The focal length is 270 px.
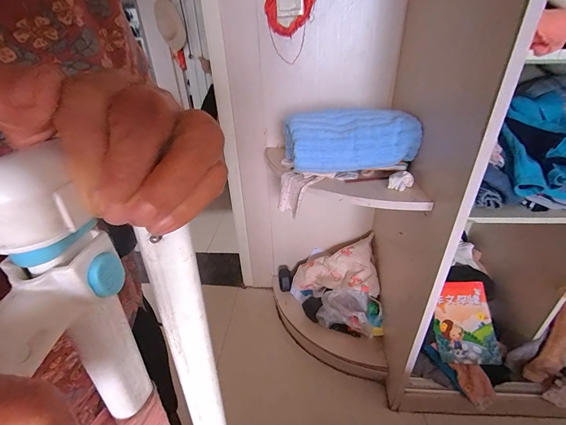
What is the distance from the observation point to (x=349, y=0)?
84.2 cm

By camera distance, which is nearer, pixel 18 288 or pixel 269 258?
pixel 18 288

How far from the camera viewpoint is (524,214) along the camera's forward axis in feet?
2.428

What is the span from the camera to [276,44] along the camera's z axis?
0.929 meters

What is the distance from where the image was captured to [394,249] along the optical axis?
1207 millimetres

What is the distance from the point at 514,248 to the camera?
112.7 centimetres

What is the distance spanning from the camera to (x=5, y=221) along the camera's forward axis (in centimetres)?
9.4

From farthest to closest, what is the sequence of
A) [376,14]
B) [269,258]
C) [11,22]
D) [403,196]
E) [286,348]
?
1. [269,258]
2. [286,348]
3. [376,14]
4. [403,196]
5. [11,22]

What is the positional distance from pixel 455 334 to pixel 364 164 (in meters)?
0.806

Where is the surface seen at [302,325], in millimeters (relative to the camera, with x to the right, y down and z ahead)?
(89, 512, 1242)

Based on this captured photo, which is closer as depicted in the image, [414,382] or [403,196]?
[403,196]

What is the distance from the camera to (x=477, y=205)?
2.490 ft

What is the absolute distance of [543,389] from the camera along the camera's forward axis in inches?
40.70

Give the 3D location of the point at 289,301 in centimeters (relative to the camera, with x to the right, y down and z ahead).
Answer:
(3.0, 43.6, 133.7)

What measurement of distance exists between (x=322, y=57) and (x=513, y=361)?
1.310 meters

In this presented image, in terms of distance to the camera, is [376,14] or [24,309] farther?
[376,14]

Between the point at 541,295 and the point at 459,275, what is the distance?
0.914ft

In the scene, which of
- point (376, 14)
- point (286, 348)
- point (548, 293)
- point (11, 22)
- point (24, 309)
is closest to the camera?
point (24, 309)

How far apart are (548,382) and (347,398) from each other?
29.52 inches

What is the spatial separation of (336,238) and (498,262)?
695 mm

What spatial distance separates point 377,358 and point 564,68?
1217 mm

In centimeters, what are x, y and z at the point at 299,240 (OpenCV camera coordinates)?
(8.7, 14.6, 141.1)

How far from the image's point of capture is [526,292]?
107.6 centimetres
